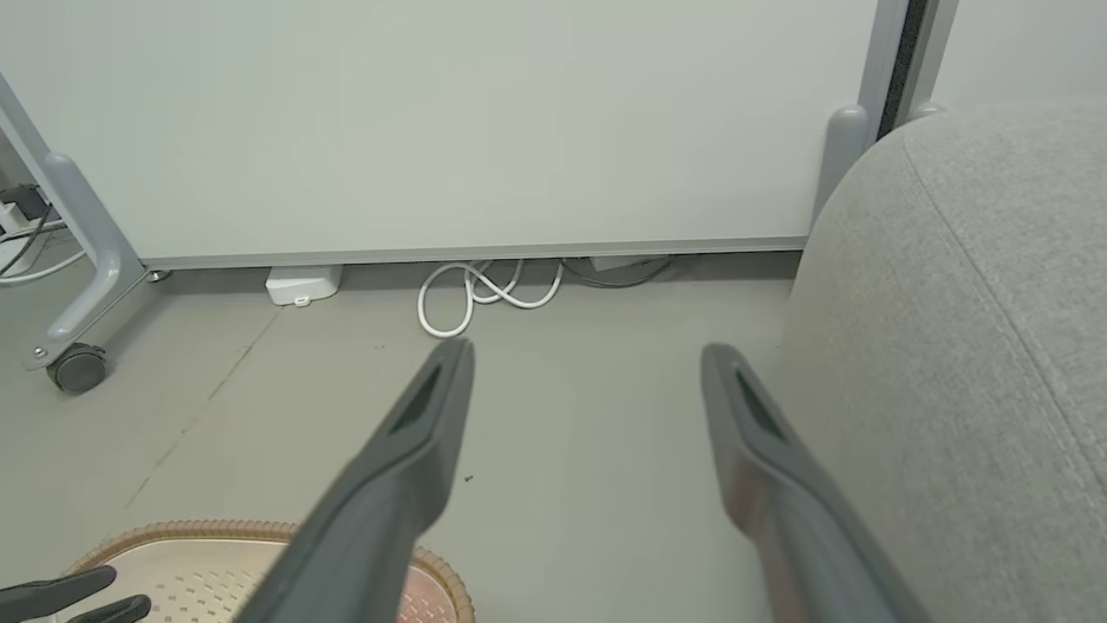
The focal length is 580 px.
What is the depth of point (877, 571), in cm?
6.4
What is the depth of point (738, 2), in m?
0.535
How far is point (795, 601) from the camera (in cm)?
6.6
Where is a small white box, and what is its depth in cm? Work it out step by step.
Pixel: (305, 285)
Edges: (266, 287), (338, 284)
Size in the image = √((338 - 266)² + (287 - 284)²) = 72 px
Real size ≈ 9.7 cm
Distance from the camera = focal length × real size / size in the image = 580 × 9.7 / 72 = 78.1 cm
